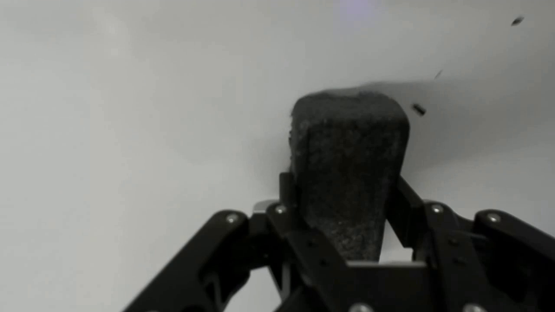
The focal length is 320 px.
1. nearer the camera? the white board at (x=151, y=142) or the duster at (x=348, y=142)
duster
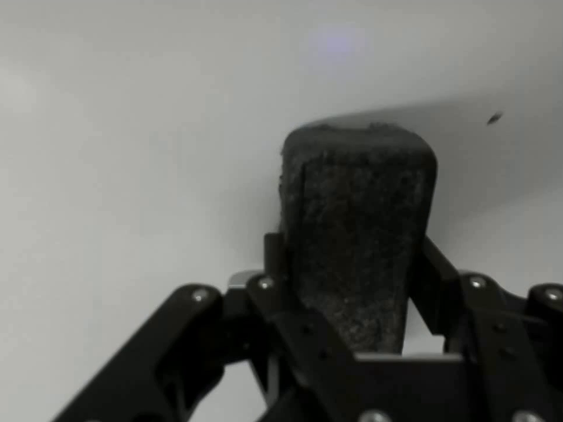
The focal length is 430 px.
2. nearer the camera? the white board at (x=91, y=234) or the duster at (x=362, y=193)
duster
